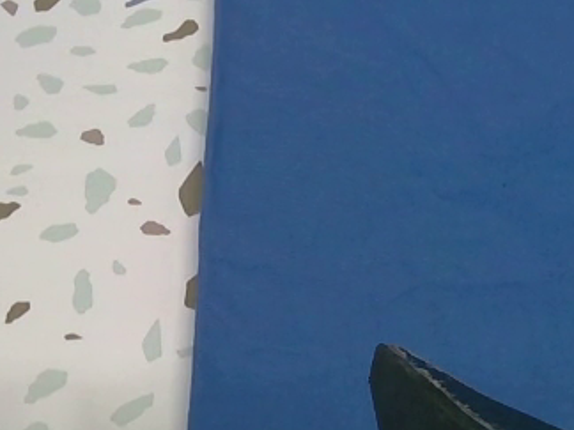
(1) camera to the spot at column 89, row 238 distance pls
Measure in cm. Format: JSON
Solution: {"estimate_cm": 25}
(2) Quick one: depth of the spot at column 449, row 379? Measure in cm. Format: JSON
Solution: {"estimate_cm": 13}
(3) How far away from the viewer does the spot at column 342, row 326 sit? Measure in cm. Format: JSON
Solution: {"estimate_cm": 23}
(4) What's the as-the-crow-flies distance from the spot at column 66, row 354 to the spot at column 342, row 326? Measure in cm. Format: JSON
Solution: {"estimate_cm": 9}
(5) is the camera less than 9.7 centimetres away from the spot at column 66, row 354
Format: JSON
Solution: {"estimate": false}
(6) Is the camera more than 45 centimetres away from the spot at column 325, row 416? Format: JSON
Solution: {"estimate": false}
